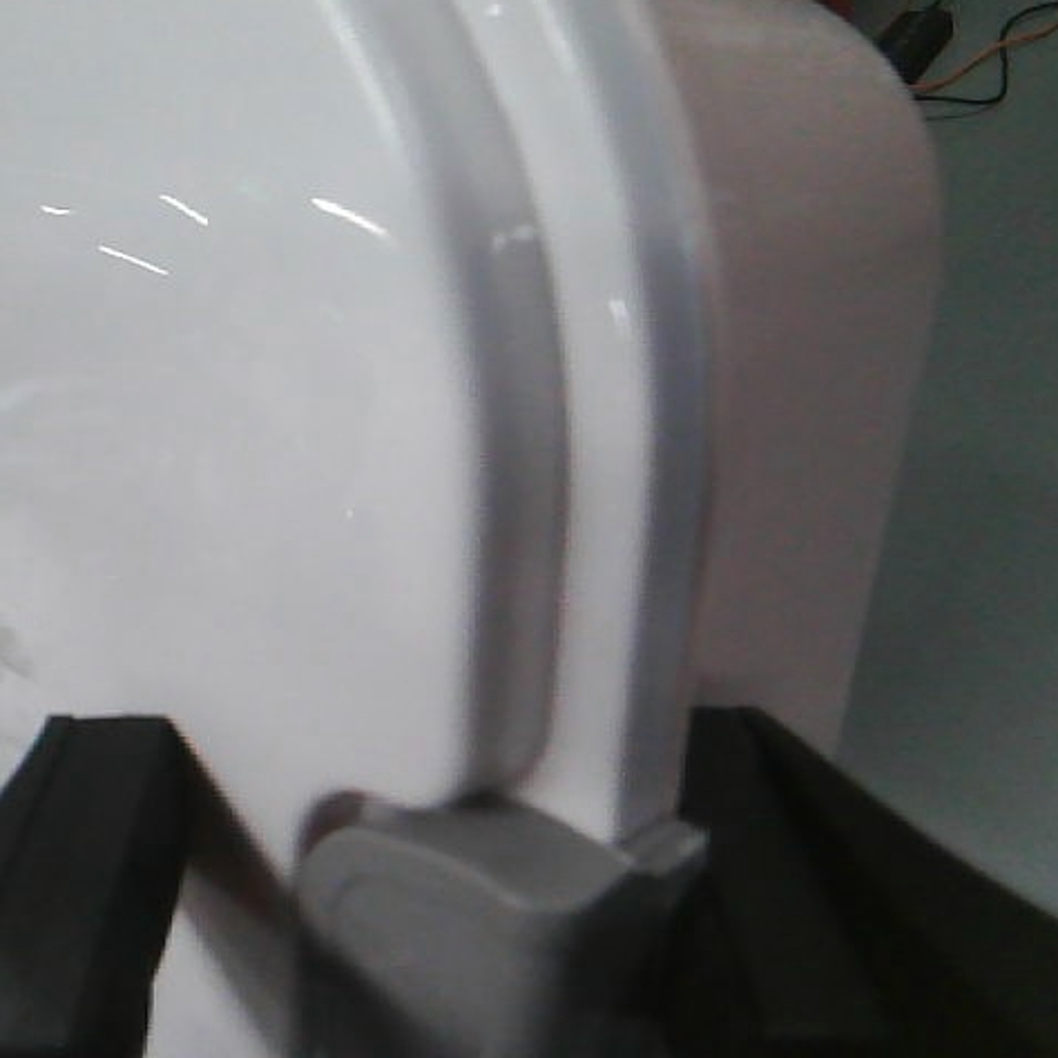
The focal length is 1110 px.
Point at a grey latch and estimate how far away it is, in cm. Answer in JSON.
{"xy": [476, 934], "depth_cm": 8.5}
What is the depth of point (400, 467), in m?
0.084
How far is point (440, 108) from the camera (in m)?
0.078
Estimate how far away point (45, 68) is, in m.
0.097
